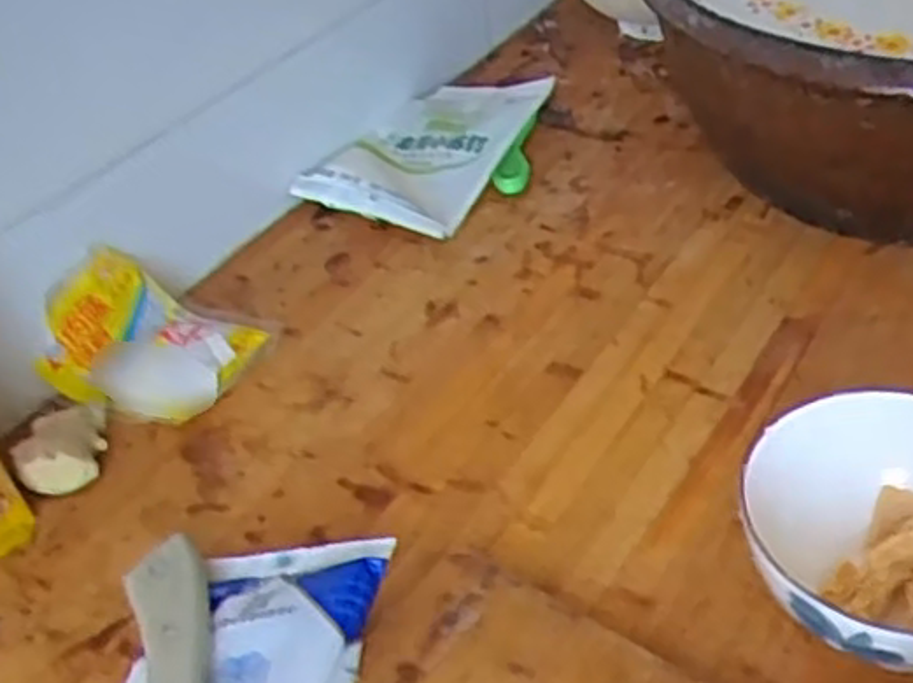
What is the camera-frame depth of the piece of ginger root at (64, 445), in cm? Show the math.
Edges: (9, 450), (106, 450)
True span parallel to the image plane: about 5.5 cm
Apparent span = 106 - 9 = 97 px
Focal length: about 1140 px
Distance = focal length * true span / apparent span = 1140 * 5.5 / 97 = 64.6 cm
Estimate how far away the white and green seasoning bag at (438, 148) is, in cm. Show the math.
Edges: (351, 213), (554, 78)
True span parallel to the image plane: about 18.6 cm
Apparent span = sqrt((554 - 351)^2 + (213 - 78)^2) = 244 px
Distance = focal length * true span / apparent span = 1140 * 18.6 / 244 = 86.9 cm
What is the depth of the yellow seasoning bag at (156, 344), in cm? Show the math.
Edges: (47, 301), (228, 388)
True span parallel to the image plane: about 12.3 cm
Apparent span = sqrt((228 - 47)^2 + (388 - 301)^2) = 201 px
Distance = focal length * true span / apparent span = 1140 * 12.3 / 201 = 69.8 cm
